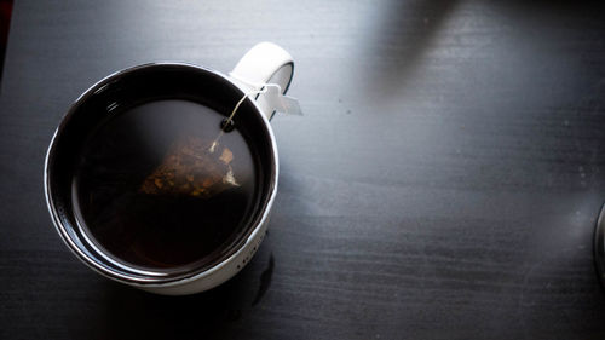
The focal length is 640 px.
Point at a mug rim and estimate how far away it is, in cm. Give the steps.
Pixel: (140, 272)
Edges: (49, 209), (278, 166)
Apparent span = √((278 − 49)² + (209 − 166)²) = 233 px
True span ≈ 8.4 cm
Distance = focal length × true span / apparent span = 640 × 8.4 / 233 = 23.1 cm
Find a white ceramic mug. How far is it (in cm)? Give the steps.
Pixel: (230, 86)
Edges: (78, 255), (291, 59)
Apparent span = √((291 − 78)² + (255 − 59)²) = 289 px
True span ≈ 11.0 cm
Distance = focal length × true span / apparent span = 640 × 11.0 / 289 = 24.4 cm
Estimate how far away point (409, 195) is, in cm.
30.4
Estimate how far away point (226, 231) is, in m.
0.258
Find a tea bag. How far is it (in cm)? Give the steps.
Pixel: (208, 156)
Edges: (149, 194), (286, 96)
Apparent span = √((286 − 149)² + (194 − 96)²) = 168 px
True span ≈ 7.0 cm
Distance = focal length × true span / apparent span = 640 × 7.0 / 168 = 26.7 cm
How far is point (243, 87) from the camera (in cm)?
25.2
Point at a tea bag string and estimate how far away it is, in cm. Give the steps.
Pixel: (231, 117)
Edges: (208, 150), (263, 87)
Apparent span = √((263 − 208)² + (150 − 87)²) = 84 px
True span ≈ 3.5 cm
Distance = focal length × true span / apparent span = 640 × 3.5 / 84 = 26.7 cm
